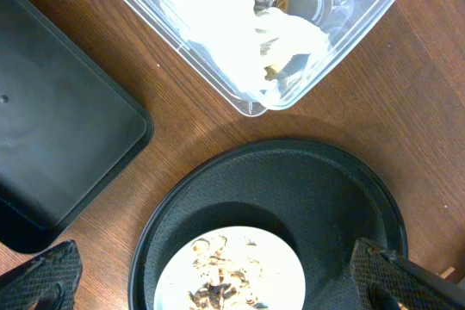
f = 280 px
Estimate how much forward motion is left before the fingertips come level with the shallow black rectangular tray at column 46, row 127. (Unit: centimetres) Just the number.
20
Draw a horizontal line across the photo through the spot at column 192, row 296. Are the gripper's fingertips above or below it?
above
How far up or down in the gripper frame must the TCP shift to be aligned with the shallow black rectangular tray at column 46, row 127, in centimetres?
down by 3
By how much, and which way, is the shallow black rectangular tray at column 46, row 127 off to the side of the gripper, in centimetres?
left by 18
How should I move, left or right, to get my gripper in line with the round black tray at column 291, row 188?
right
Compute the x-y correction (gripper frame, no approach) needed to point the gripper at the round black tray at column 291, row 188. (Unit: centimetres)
right by 9; down by 12
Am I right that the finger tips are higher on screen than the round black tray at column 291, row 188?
no
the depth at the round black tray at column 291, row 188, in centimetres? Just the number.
35
